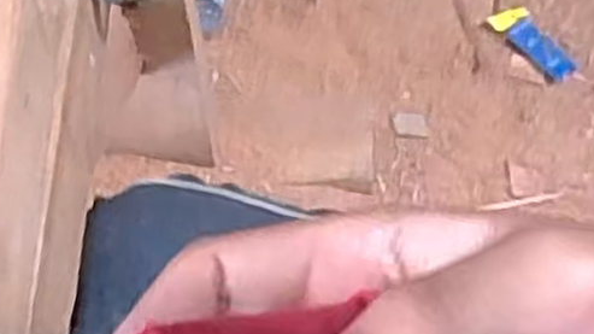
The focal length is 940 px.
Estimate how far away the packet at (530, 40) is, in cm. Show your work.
Endpoints: (498, 12), (572, 76)
True span ≈ 14.0 cm
Span in the image = √((572 - 498)² + (76 - 12)²) = 98 px
Distance = focal length × true span / span in the image = 940 × 14.0 / 98 = 134.3 cm
